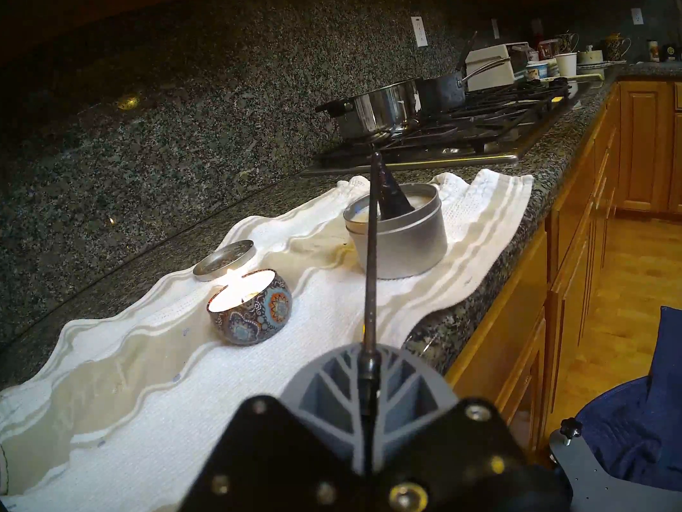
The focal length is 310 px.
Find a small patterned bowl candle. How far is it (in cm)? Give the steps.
Pixel: (249, 310)
Opposite edges: (220, 333), (285, 282)
Apparent size = sqrt((285 - 220)**2 + (333 - 282)**2) = 83 px
Actual size ~ 5.8 cm
Distance = focal length * actual size / apparent size = 310 * 5.8 / 83 = 21.7 cm
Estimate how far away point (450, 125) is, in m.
0.636
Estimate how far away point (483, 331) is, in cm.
28.4
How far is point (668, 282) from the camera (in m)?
1.214
